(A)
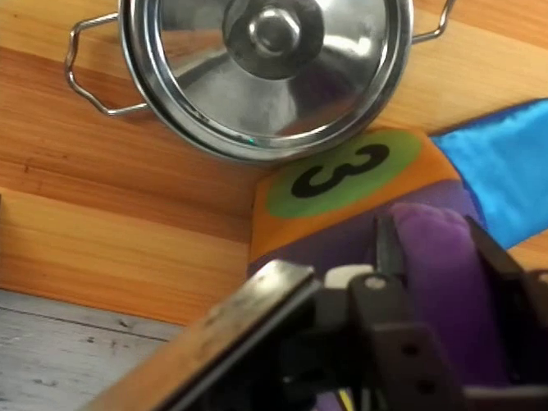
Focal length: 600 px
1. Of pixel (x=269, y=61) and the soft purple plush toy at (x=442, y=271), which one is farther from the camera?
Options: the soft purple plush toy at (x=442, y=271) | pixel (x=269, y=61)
pixel (x=269, y=61)
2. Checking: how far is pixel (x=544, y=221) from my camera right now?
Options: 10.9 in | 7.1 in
10.9 in
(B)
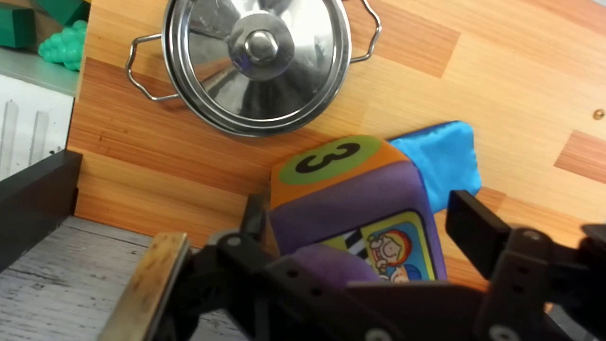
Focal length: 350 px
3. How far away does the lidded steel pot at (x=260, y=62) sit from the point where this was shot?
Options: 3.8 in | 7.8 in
7.8 in
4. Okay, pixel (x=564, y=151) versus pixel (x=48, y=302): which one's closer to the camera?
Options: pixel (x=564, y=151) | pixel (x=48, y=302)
pixel (x=48, y=302)
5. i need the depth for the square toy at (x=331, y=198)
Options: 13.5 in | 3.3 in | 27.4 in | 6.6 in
6.6 in
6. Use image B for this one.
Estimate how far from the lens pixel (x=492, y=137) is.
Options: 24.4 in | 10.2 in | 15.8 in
10.2 in
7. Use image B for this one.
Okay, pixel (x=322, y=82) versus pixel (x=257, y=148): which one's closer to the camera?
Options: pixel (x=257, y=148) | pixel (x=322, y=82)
pixel (x=322, y=82)
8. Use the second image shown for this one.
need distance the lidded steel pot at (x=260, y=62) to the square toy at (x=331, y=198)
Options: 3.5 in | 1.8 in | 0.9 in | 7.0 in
3.5 in
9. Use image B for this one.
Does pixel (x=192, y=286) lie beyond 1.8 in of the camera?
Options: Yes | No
Yes
